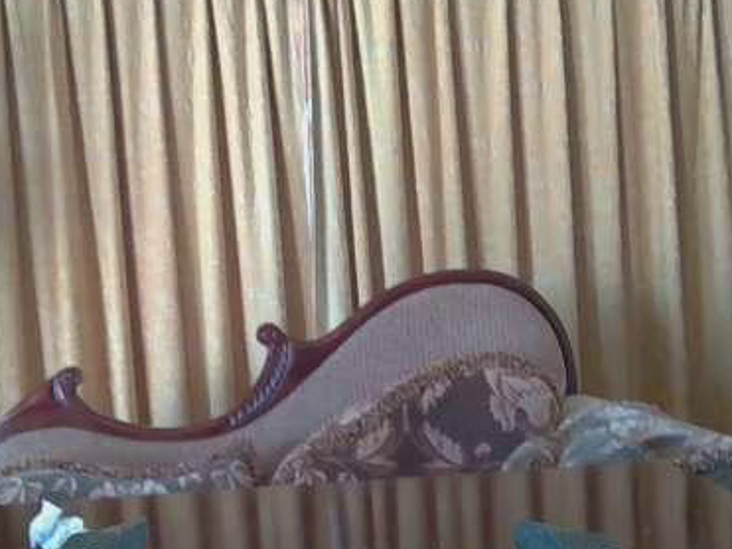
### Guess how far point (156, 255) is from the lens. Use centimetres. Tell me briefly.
It's 257cm away.

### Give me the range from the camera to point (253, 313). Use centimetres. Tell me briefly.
Its depth is about 259cm.

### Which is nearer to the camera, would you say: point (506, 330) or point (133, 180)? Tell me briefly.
point (506, 330)

